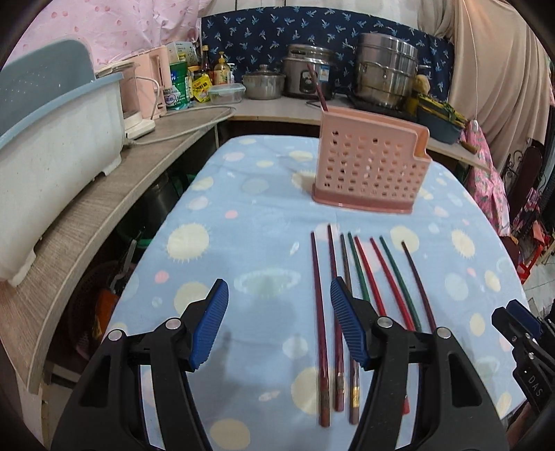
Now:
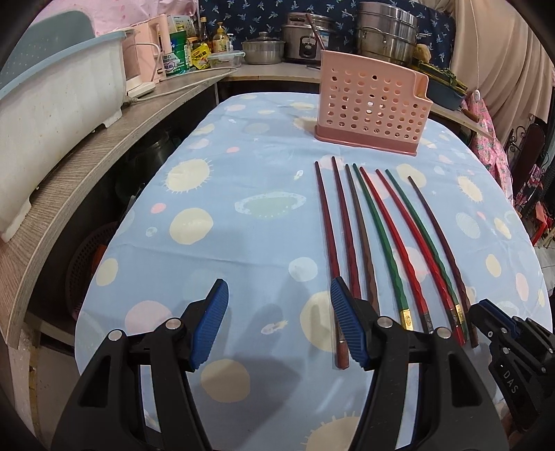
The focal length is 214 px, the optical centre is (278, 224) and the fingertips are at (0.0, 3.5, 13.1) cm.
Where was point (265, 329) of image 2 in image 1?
[262, 397]
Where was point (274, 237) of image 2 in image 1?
[270, 317]
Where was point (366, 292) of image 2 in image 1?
[349, 368]
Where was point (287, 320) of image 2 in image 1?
[280, 390]
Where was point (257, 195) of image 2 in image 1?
[255, 272]
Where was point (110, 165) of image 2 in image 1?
[112, 228]
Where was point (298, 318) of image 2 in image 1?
[289, 389]
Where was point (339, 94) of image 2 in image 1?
[338, 159]
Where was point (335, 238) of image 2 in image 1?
[325, 316]
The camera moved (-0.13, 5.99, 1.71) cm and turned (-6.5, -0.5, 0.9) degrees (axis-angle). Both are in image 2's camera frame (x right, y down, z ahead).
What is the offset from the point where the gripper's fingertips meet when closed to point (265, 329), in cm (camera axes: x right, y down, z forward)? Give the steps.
Match in image 1: (262, 397)
Lens distortion: too large to triangulate
Estimated depth ≈ 14.3 cm
Right of the camera ≈ -0.9 cm
Down from the camera ≈ 7.7 cm
From the fingertips = (right, down, depth) - fingertips = (-0.9, 7.7, 14.3) - (0.0, 3.5, 13.1) = (-0.9, 4.2, 1.2) cm
If I closed now, would that point be between the fingertips? no
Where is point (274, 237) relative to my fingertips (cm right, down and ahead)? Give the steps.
Match in image 1: (270, 317)
Lens distortion: too large to triangulate
Estimated depth ≈ 19.7 cm
Right of the camera = (x - centre x) · depth / focal length = (274 - 278) · 19.7 / 214 = -0.4 cm
Down from the camera = (y - centre y) · depth / focal length = (237 - 224) · 19.7 / 214 = 1.2 cm
From the fingertips = (right, down, depth) - fingertips = (-0.4, 1.2, 19.7) - (0.0, 3.5, 13.1) = (-0.4, -2.3, 6.6) cm
If I closed now, would that point be between the fingertips? no
